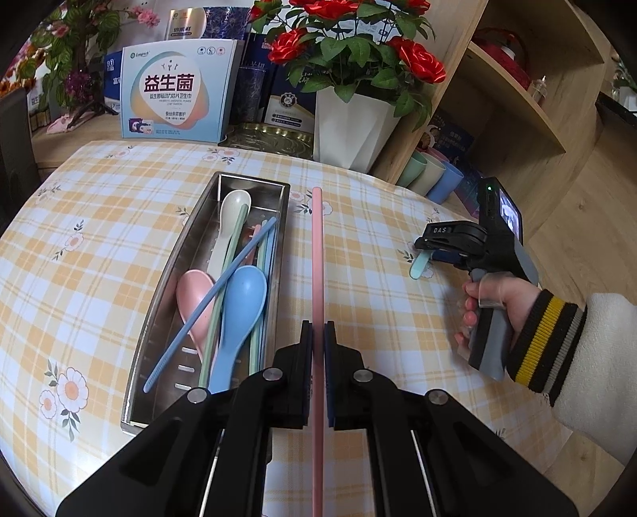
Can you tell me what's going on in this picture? A black gripper points over a checked tablecloth with a metal tray of colourful spoons and sticks, while a person's hand holds another handheld gripper device on the right.
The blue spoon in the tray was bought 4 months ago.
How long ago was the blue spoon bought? The blue spoon was bought 4 months ago.
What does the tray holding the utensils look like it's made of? Shiny metal, probably stainless steel
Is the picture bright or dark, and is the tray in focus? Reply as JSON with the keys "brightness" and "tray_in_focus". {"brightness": "bright", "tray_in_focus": true}
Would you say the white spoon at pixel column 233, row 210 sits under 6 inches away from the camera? No.
